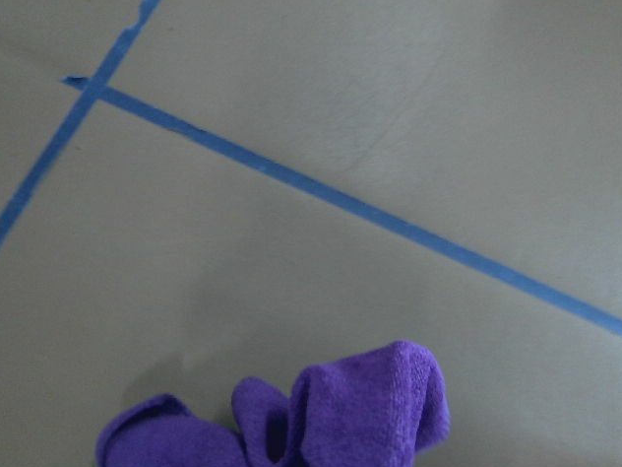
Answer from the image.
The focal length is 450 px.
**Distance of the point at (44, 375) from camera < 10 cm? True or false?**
false

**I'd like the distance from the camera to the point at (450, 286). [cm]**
approx. 27.7 cm

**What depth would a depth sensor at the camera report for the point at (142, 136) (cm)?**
approx. 27.3 cm

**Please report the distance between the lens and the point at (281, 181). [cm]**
approx. 27.8 cm

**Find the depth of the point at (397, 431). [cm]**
approx. 16.5 cm

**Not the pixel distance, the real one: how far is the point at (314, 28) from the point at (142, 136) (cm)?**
approx. 13.4 cm

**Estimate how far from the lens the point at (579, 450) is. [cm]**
approx. 26.5 cm

